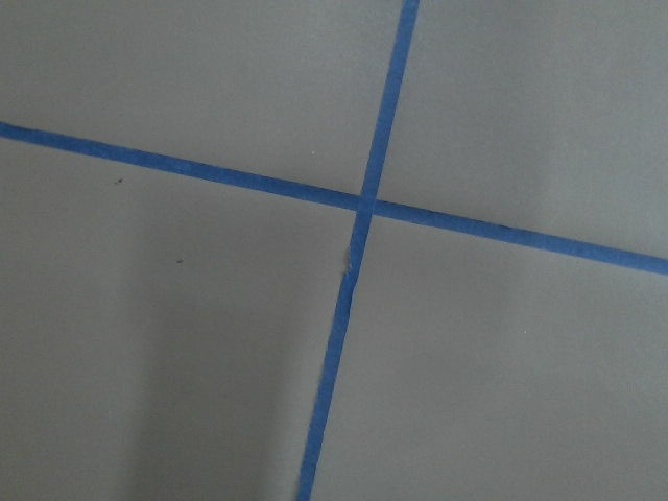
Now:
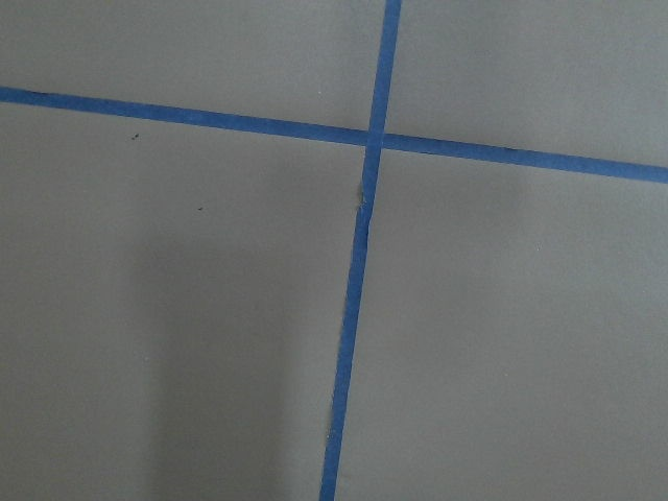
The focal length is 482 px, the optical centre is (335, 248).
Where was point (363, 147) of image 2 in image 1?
[354, 212]
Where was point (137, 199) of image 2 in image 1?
[115, 246]
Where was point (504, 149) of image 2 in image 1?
[498, 227]
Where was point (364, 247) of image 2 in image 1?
[346, 316]
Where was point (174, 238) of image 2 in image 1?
[150, 290]
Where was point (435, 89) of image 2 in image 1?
[432, 158]
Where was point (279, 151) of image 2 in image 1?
[266, 209]
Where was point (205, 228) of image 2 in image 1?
[183, 281]
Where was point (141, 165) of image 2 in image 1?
[122, 211]
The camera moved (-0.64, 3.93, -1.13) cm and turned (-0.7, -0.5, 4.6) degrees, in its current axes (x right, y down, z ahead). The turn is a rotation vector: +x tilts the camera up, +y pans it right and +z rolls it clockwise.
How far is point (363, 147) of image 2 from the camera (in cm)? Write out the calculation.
Match in image 1: (354, 212)
Lens distortion: small
Without the rotation = (354, 212) rotated by (0.7, 0.5, -4.6) degrees = (355, 204)
Shift in y = 204 - 147 = 57 px
Pixels from centre = 204 - 248 = -44 px
Depth = (focal length * move down - pixels from centre * move ahead) / shift = (482 * 3.93 - (-44) * (-1.13)) / 57 = (1894.26 - 49.72) / 57 = 1844.54 / 57 = 32.4 cm
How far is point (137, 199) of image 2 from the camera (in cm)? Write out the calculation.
Match in image 1: (115, 246)
Lens distortion: small
Without the rotation = (115, 246) rotated by (0.7, 0.5, -4.6) degrees = (120, 258)
Shift in y = 258 - 199 = 59 px
Pixels from centre = 258 - 248 = 10 px
Depth = (focal length * move down - pixels from centre * move ahead) / shift = (482 * 3.93 - 10 * (-1.13)) / 59 = (1894.26 - (-11.3)) / 59 = 1905.56 / 59 = 32.3 cm
